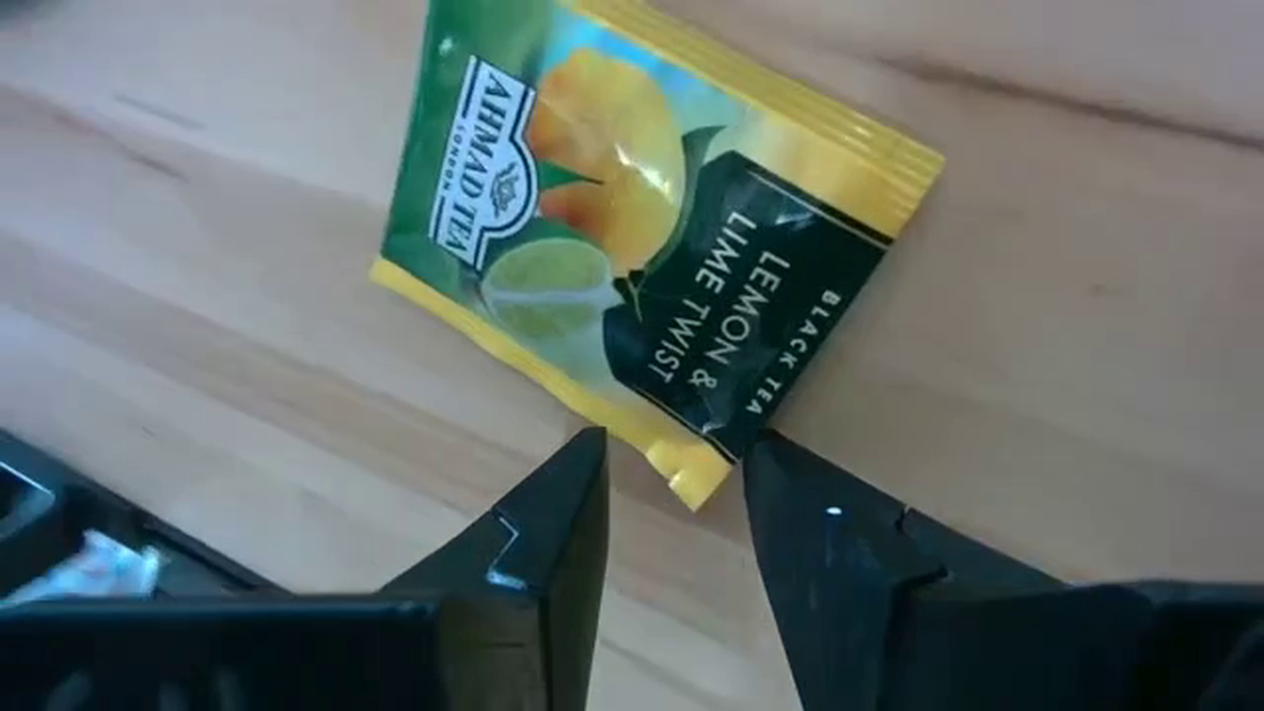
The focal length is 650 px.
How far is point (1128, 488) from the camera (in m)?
0.081
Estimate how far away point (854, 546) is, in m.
0.068
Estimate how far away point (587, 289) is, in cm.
10.1
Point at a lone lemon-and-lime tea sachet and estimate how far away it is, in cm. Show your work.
Location: (652, 249)
Edge pixels: (424, 53), (825, 337)
Size in the image = sqrt((825 - 424)^2 + (337 - 53)^2) = 491 px
True size ≈ 7.2 cm
Distance from the camera = focal length * true size / size in the image = 650 * 7.2 / 491 = 9.5 cm
